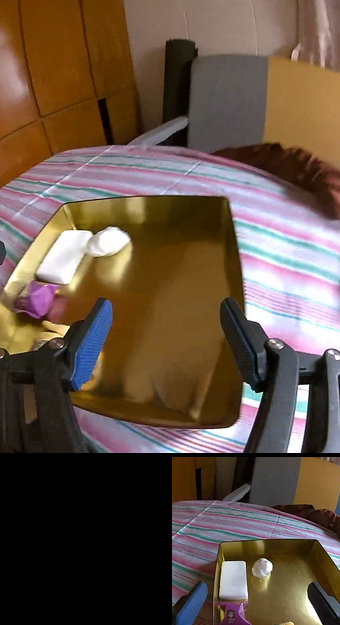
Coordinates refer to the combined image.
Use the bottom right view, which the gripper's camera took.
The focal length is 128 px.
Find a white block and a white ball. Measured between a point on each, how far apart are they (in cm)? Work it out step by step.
White block: pixel (233, 579), depth ≈ 26.5 cm
White ball: pixel (262, 570), depth ≈ 26.9 cm
Difference across the image ≈ 6.4 cm
Depth difference = 26.9 − 26.5 = 0.4 cm
Distance = √(difference across the image² + depth difference²) = √(6.4² + 0.4²) = 6.4 cm
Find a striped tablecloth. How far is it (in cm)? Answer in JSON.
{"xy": [178, 533], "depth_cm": 40.0}
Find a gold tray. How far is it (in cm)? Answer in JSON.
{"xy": [326, 553], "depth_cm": 30.3}
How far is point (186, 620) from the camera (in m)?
0.069
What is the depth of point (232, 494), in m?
0.776
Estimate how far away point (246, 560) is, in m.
0.336
